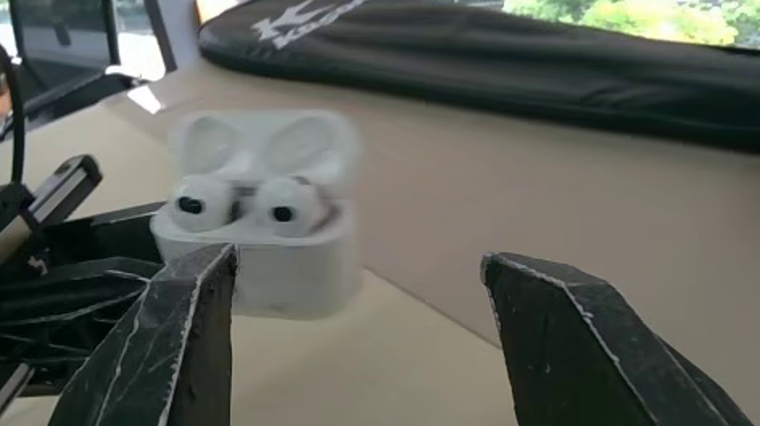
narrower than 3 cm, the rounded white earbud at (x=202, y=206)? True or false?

true

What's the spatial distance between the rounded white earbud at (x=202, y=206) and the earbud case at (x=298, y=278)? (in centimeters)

about 3.1 cm

